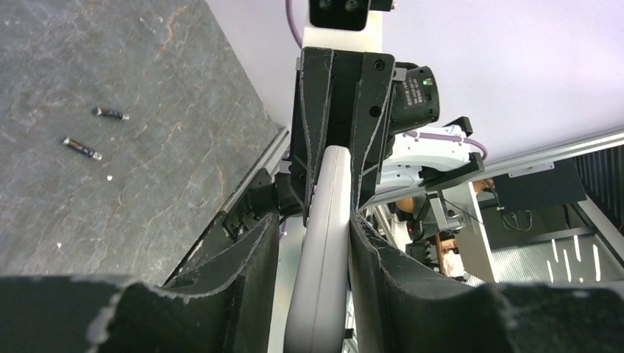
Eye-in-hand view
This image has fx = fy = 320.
In this image, is pixel (32,290) over 5 centimetres away from the camera?
(1) No
(2) Yes
1
What's the length of the vector from pixel (547,303) to pixel (32,290)?
(1) 5.4 centimetres
(2) 2.7 centimetres
(3) 1.4 centimetres
(4) 0.7 centimetres
1
Estimate the distance from the camera to pixel (524,182).
(1) 92.7 centimetres
(2) 45.8 centimetres
1
Estimate the real-world distance between pixel (142,166) and pixel (529,256).
(1) 821.7 centimetres
(2) 501.0 centimetres
2
depth of pixel (562,123)
(1) 39.7 centimetres
(2) 72.4 centimetres
2
Need depth of pixel (142,166) from the camera.
(1) 44.5 centimetres
(2) 117.0 centimetres
(3) 27.5 centimetres
(4) 72.2 centimetres
1
